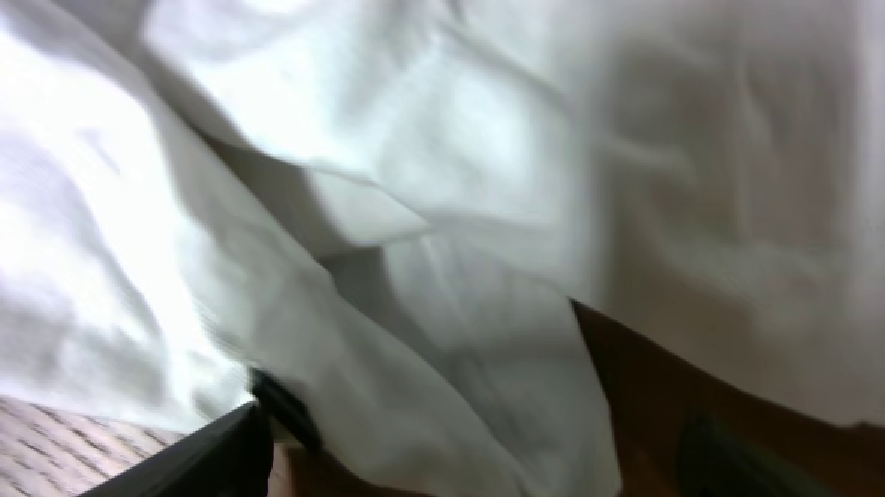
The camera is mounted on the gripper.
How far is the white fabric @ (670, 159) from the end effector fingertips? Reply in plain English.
From the end effector fingertips to the white fabric @ (670, 159) it is 0.076 m.
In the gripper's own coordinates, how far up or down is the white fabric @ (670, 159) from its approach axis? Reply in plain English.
The up/down move of the end effector in its own frame that lines it up with the white fabric @ (670, 159) is 0.048 m up.
